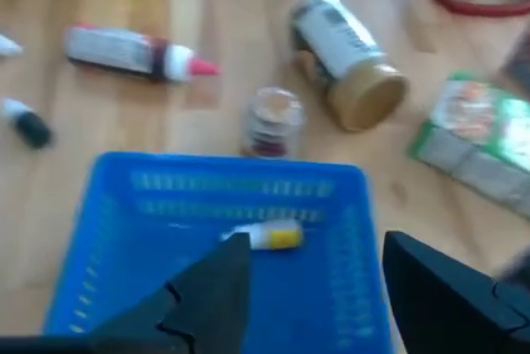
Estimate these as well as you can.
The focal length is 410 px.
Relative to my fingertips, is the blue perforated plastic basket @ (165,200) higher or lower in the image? higher
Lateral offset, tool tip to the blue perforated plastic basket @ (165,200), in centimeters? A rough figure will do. 9 centimeters to the left
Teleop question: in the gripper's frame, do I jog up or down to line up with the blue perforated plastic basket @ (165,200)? down
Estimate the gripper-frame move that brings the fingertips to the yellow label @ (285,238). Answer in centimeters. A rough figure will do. 1 centimeter to the left, 7 centimeters down, 13 centimeters forward
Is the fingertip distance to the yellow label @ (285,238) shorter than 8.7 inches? yes
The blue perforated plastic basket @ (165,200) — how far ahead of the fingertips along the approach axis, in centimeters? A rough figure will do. roughly 14 centimeters
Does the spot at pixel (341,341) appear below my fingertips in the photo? yes
